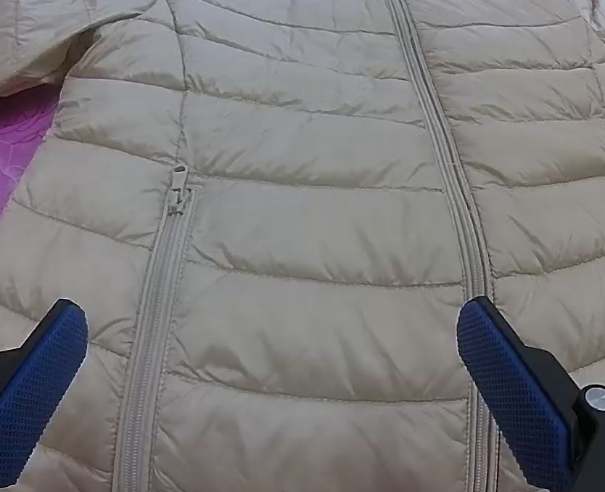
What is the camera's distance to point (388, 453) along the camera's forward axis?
151 millimetres

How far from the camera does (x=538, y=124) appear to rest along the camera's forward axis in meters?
0.233

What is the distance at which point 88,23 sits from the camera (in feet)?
0.739

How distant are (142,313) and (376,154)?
0.429ft

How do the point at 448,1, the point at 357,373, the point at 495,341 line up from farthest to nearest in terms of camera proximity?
the point at 448,1, the point at 357,373, the point at 495,341

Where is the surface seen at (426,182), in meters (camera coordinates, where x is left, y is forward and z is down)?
(-0.060, 0.209, -0.029)

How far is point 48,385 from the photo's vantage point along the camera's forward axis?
8.5cm

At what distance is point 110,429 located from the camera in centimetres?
14.8

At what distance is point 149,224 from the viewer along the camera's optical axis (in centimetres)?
19.0

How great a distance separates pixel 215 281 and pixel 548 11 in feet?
1.099

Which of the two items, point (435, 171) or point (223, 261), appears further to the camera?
point (435, 171)

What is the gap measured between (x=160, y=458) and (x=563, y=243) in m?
0.198

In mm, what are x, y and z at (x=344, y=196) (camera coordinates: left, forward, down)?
(-19, 202, -22)

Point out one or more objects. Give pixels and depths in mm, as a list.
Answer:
- beige quilted puffer jacket (332, 156): 212 mm

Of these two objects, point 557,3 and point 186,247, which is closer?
point 186,247

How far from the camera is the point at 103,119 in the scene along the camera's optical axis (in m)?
0.210

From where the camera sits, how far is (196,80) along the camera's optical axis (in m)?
0.229

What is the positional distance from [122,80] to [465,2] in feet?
0.842
